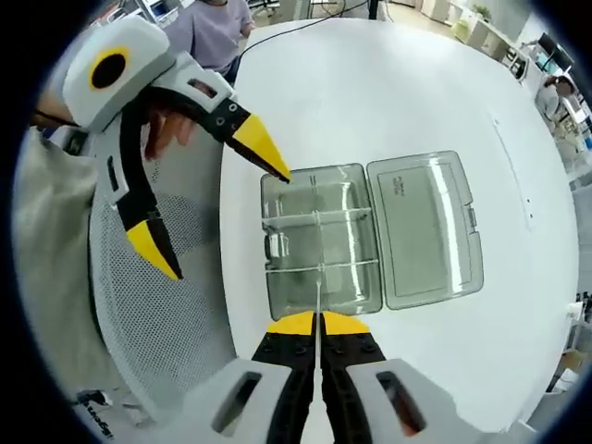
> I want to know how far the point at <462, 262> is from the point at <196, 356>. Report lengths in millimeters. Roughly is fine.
352
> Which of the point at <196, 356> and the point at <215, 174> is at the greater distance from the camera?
point at <215, 174>
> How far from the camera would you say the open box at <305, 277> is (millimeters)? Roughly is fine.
231
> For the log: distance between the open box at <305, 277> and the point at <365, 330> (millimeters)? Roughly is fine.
154
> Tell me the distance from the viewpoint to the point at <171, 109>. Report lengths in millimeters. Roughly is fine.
100
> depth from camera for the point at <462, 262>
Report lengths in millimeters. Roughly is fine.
161
